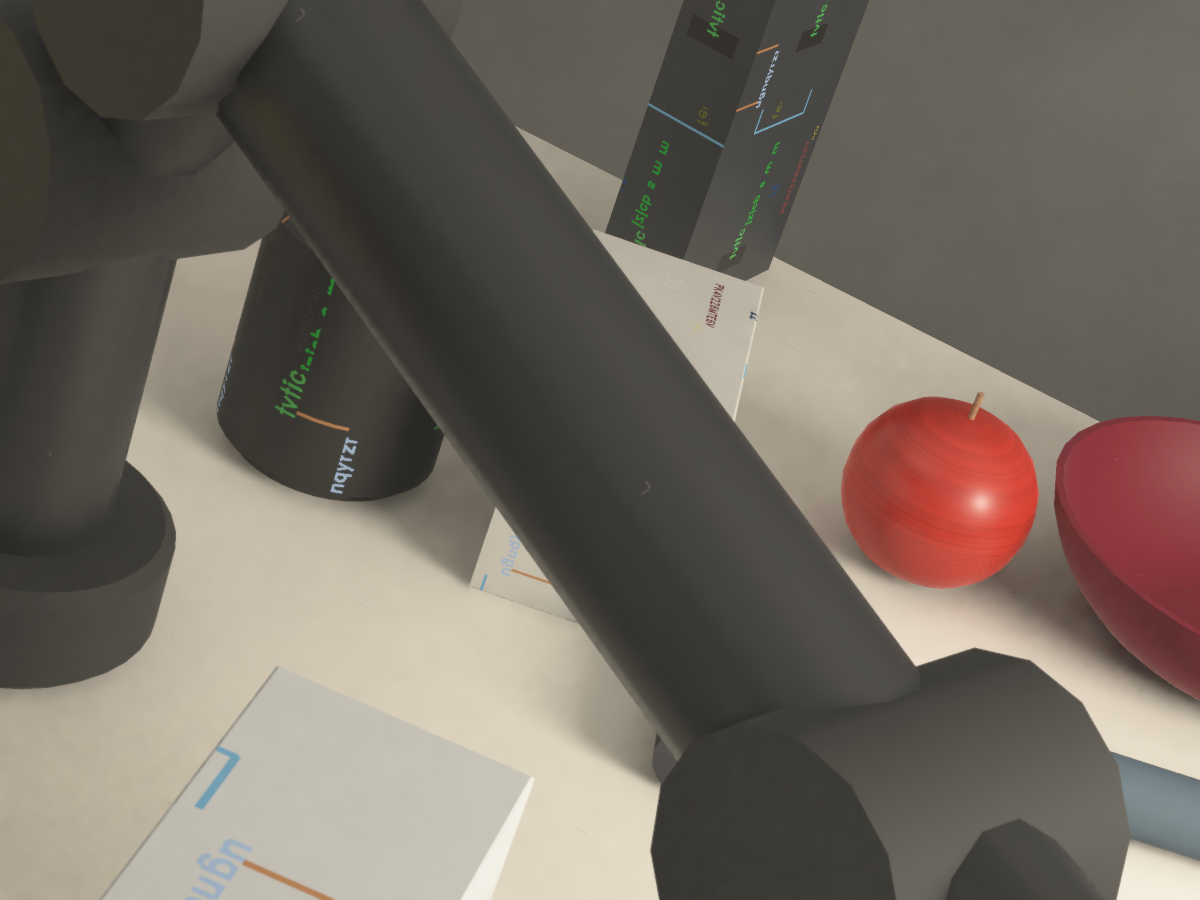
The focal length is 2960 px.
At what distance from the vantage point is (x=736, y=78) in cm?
110.6

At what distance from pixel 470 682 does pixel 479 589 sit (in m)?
0.051

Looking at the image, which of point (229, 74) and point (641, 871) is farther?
point (641, 871)

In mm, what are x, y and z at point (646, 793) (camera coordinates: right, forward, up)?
(14, 900, -104)

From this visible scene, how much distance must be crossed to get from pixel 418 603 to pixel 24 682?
14.8 cm

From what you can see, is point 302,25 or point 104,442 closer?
point 302,25

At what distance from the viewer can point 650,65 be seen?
143.1 centimetres

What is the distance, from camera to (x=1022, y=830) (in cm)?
65.9

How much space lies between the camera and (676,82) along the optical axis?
44.12 inches

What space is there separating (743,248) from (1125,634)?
0.844ft

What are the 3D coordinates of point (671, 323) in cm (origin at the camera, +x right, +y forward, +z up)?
(2.4, 99.4, 4.2)

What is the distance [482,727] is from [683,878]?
23.1 cm

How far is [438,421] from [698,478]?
0.071 meters

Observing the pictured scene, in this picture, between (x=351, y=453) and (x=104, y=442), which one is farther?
(x=351, y=453)

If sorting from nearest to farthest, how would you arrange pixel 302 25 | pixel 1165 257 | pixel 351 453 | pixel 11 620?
pixel 302 25
pixel 11 620
pixel 351 453
pixel 1165 257

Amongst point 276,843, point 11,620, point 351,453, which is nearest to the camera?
point 276,843

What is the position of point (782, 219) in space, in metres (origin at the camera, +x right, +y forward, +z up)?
(0.074, 1.210, 0.094)

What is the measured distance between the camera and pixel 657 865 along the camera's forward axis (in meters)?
0.686

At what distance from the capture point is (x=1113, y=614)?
1.013 meters

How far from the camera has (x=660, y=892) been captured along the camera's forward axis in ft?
2.252

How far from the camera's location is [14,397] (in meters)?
0.819

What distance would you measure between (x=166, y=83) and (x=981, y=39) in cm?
70.3

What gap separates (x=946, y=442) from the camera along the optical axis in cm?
101.7
